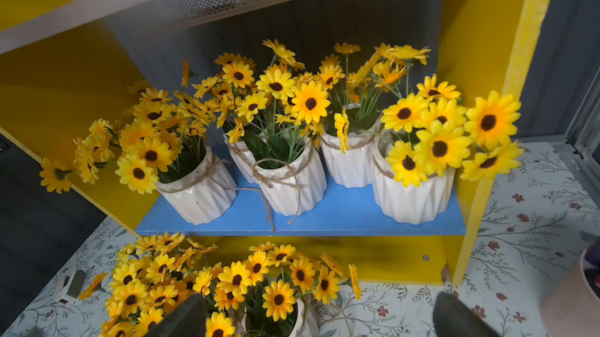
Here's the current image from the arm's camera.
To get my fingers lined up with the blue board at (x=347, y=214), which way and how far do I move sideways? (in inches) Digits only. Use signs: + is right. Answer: 1.1
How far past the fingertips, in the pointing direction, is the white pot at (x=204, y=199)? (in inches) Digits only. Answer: 9.0
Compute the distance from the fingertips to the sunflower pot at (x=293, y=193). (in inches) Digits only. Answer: 8.4
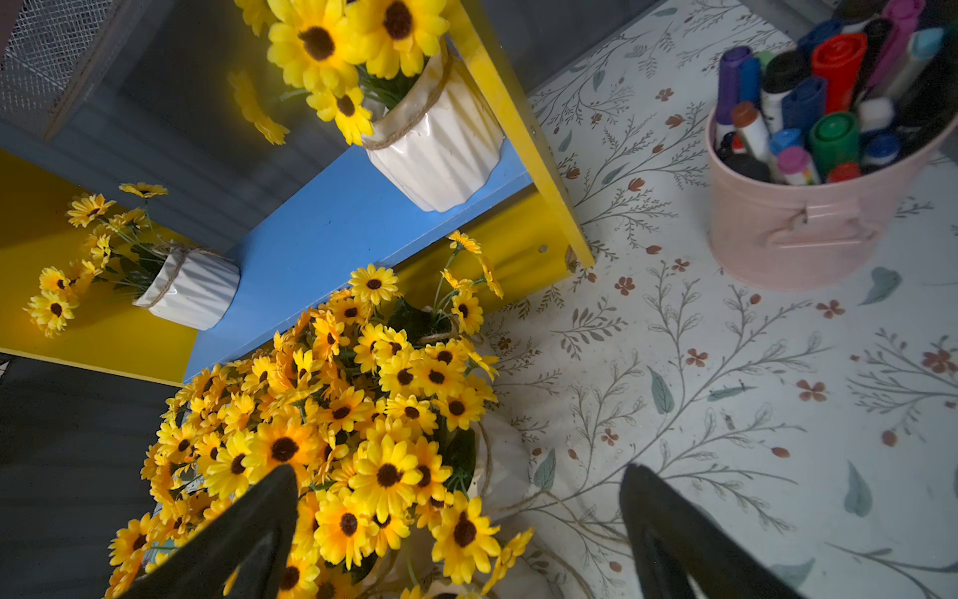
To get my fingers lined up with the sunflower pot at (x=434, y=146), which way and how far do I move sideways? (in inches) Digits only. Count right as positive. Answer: -0.9
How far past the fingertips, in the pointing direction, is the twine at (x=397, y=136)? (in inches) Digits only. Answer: 6.7
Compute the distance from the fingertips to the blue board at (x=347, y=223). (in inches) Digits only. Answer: 12.1
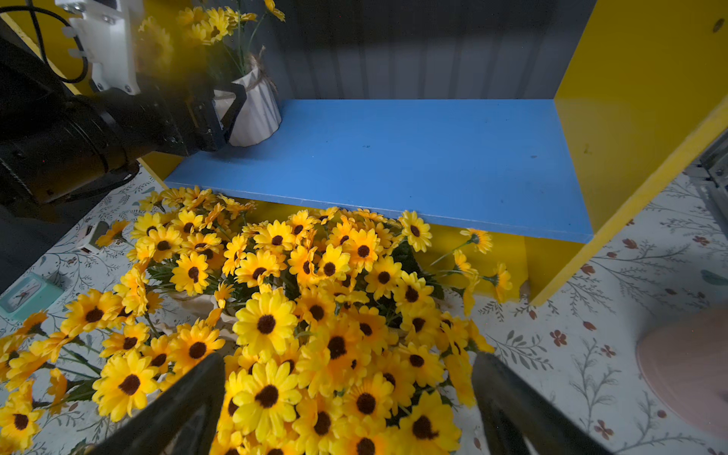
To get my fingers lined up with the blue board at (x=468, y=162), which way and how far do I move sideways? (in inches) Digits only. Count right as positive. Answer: 5.0
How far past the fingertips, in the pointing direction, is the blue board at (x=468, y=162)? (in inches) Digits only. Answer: 8.8
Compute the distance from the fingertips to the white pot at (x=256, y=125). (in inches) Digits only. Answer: 13.4
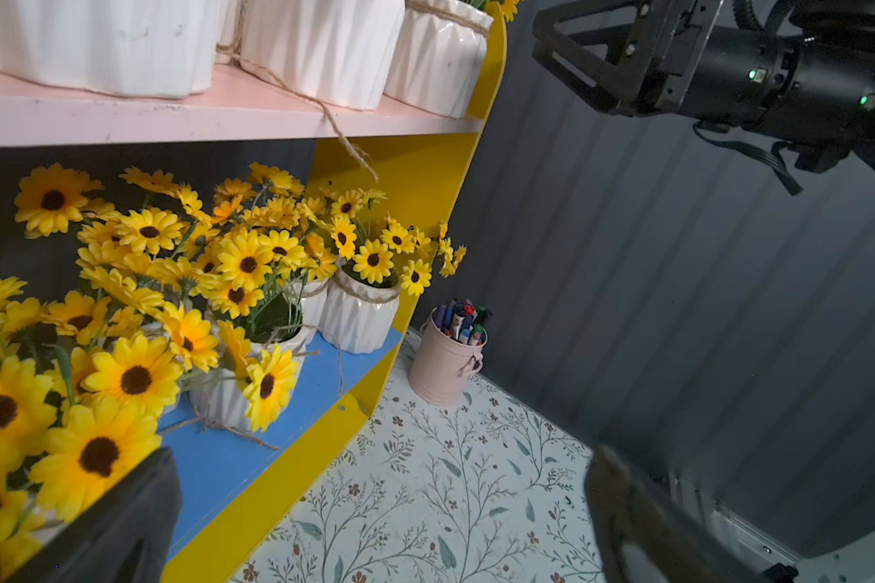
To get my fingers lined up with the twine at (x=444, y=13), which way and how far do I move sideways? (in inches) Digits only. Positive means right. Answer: 1.8
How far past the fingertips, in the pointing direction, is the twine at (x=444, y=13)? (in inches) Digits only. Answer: 10.8
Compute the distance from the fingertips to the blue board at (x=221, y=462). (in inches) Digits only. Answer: 11.0
